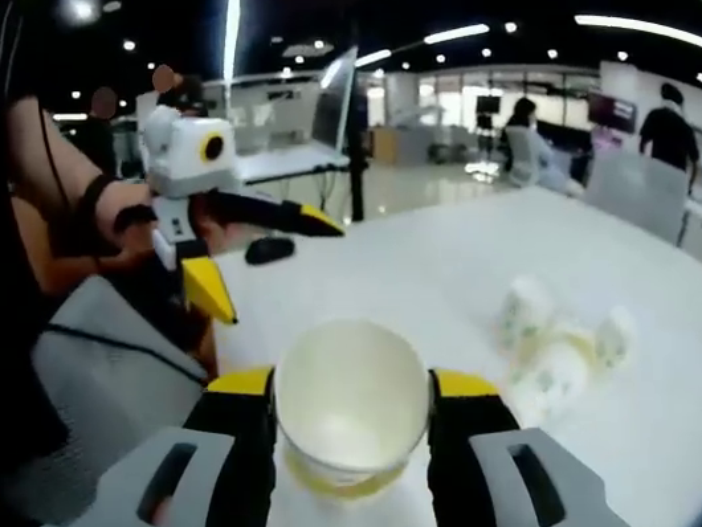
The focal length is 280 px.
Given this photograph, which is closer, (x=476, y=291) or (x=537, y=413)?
(x=537, y=413)

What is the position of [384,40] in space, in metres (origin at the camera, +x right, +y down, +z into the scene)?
(0.630, -4.046, 3.908)

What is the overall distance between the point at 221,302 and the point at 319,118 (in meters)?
0.678

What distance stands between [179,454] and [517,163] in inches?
103.91

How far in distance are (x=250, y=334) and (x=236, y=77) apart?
238.02 inches

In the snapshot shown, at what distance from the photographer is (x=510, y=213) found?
2.224ft

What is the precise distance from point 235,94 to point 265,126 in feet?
3.243

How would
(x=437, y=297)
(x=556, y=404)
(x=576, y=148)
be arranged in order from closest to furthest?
(x=556, y=404)
(x=437, y=297)
(x=576, y=148)

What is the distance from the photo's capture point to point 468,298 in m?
0.379

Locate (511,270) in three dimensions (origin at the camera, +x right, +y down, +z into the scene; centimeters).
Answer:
(28.0, 1.6, 43.3)

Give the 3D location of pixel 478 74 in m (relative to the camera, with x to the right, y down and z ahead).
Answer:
(2.561, -3.694, 4.221)

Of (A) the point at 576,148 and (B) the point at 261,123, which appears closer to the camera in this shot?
(A) the point at 576,148

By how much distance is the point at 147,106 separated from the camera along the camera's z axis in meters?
3.864

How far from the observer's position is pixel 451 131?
4.847 meters

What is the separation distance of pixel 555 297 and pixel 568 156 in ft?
13.638

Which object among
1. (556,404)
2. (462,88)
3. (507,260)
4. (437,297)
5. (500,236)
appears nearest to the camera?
(556,404)

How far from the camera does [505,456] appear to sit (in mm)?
47

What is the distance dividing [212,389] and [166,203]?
0.587 ft

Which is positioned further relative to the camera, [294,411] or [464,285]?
[464,285]

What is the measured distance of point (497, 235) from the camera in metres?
0.564

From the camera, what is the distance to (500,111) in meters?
3.492

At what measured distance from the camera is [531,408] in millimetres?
170

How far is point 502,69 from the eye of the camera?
3.925 metres
